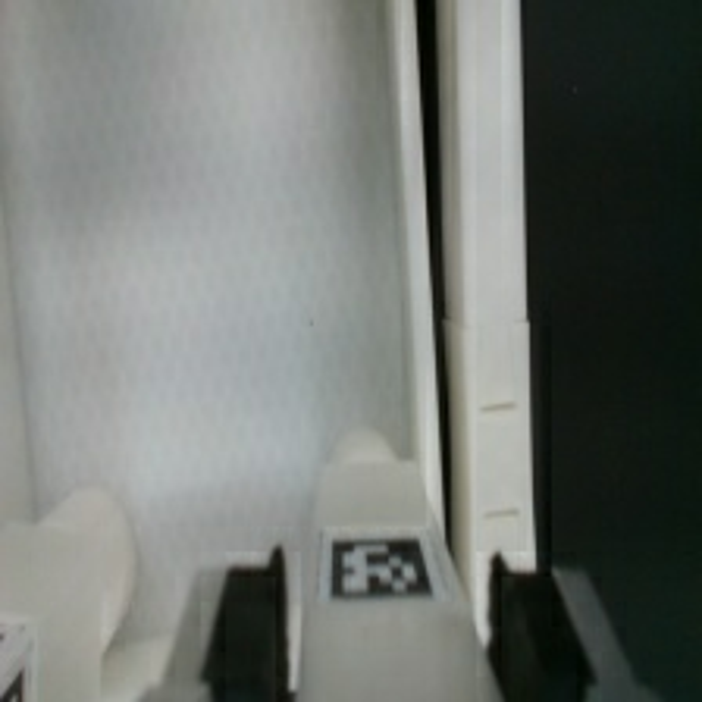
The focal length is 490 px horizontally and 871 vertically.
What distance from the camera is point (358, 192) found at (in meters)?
0.18

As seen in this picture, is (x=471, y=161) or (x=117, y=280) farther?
(x=117, y=280)

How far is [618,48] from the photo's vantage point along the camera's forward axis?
0.610 feet

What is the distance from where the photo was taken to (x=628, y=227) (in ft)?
0.62

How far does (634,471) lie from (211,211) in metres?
0.17

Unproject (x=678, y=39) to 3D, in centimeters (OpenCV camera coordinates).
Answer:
(12.2, -6.5, 18.7)

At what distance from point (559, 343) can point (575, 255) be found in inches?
0.77

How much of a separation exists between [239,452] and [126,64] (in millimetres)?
88

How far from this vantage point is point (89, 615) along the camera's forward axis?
0.499 feet

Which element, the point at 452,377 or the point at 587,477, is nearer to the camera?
the point at 452,377

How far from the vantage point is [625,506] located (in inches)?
7.68

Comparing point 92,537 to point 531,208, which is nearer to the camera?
point 92,537

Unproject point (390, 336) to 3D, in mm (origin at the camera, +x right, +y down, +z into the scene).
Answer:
(13, -2, 185)

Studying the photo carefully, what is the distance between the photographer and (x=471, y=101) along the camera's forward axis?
0.15 m

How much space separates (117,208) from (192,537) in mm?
73

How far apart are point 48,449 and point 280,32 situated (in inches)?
4.79

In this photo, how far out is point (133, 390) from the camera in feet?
0.60

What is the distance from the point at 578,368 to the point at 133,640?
0.18m

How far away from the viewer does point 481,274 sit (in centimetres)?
15.8

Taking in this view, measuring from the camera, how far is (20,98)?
0.576ft

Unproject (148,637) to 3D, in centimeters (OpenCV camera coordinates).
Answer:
(-7.8, 6.2, 18.8)
